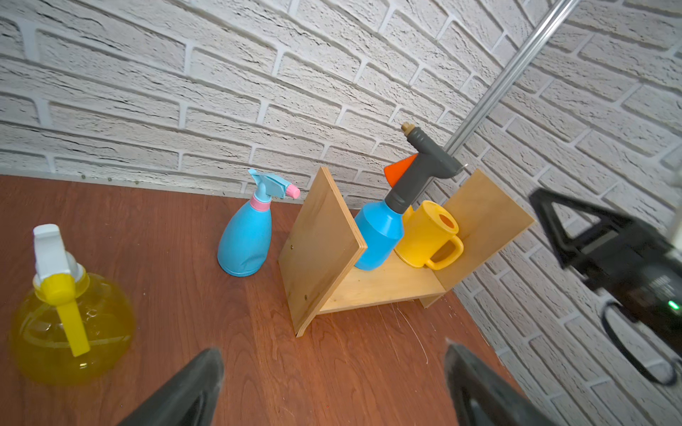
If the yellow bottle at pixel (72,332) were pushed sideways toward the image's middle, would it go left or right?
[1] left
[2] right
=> [2]
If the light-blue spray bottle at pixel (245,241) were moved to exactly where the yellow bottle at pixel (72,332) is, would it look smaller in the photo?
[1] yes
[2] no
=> [2]
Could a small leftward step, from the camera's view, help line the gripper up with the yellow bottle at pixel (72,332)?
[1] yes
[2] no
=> [1]
